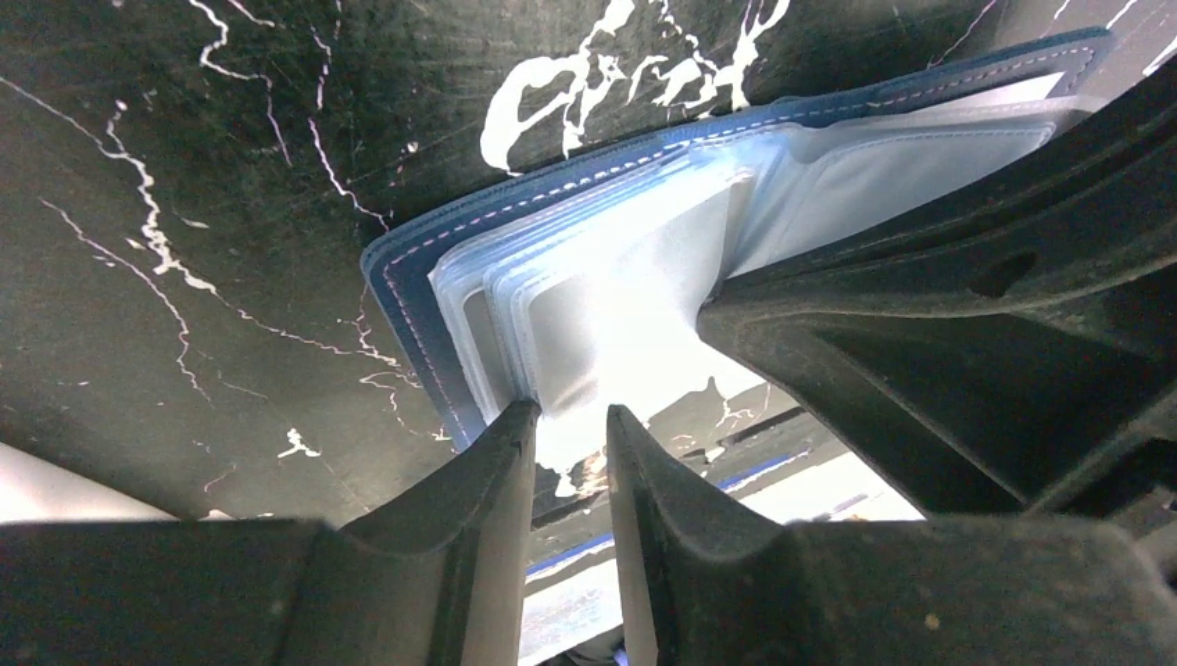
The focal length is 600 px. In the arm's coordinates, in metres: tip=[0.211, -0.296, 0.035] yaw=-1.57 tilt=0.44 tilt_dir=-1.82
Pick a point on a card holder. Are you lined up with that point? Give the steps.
Card holder: at (411, 297)
Where the gripper would land: (563, 400)
Gap right in the image ≈ -0.026 m
Gap up in the image ≈ 0.045 m
Image right, in the arm's axes = (cos(yaw), sin(yaw)) = (cos(-1.57), sin(-1.57)) = (0.001, -1.000)
Image up, in the arm's axes = (-sin(yaw), cos(yaw)) = (1.000, 0.001)
Move = gap right × image right + gap up × image up = -0.026 × (0.001, -1.000) + 0.045 × (1.000, 0.001) = (0.045, 0.026) m
Goal = tip + move = (0.211, -0.296) + (0.045, 0.026) = (0.256, -0.270) m
Distance to move = √(0.045² + 0.026²) = 0.052 m
Lined up (within 0.02 m)? 0.052 ≥ 0.02, so no
